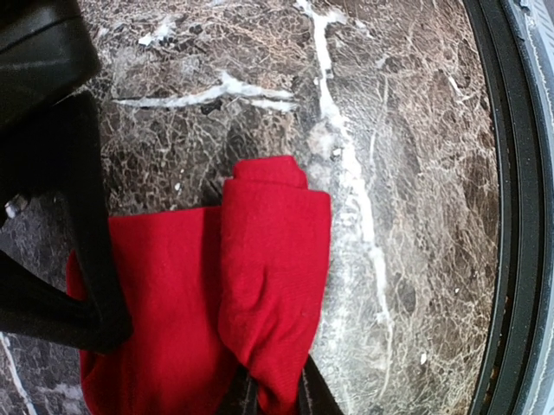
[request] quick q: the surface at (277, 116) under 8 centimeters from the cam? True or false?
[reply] false
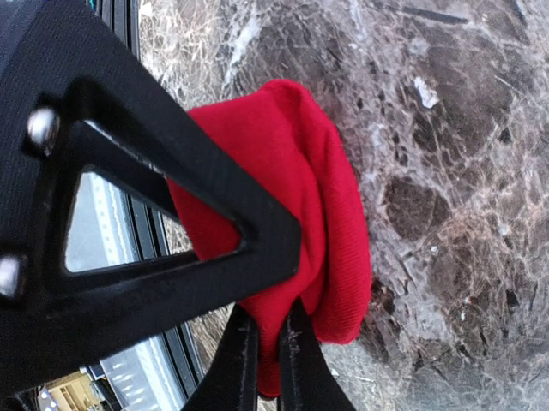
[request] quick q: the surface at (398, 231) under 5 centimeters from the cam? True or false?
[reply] false
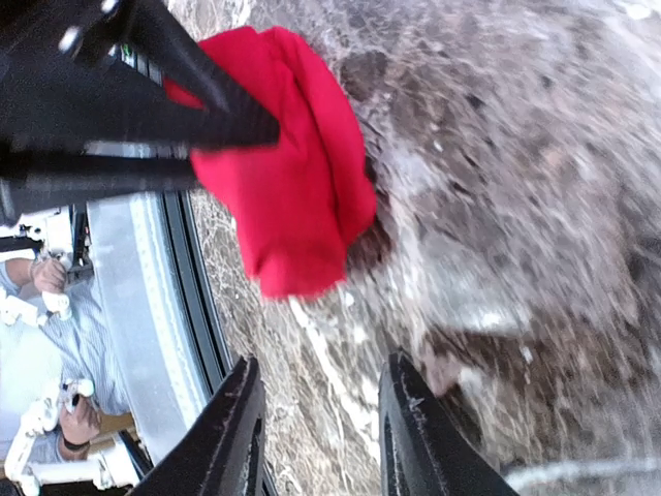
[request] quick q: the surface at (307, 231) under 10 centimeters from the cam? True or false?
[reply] true
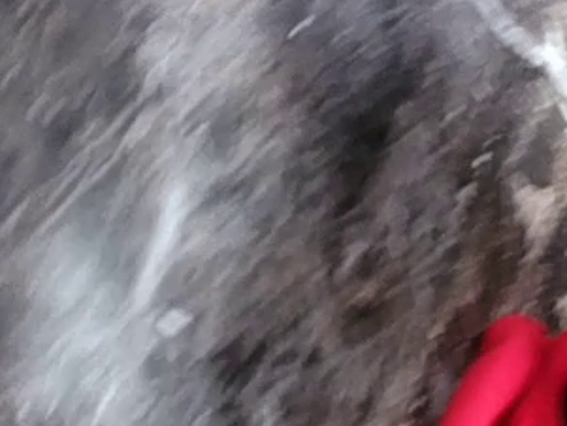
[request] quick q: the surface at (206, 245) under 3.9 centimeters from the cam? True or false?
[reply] false
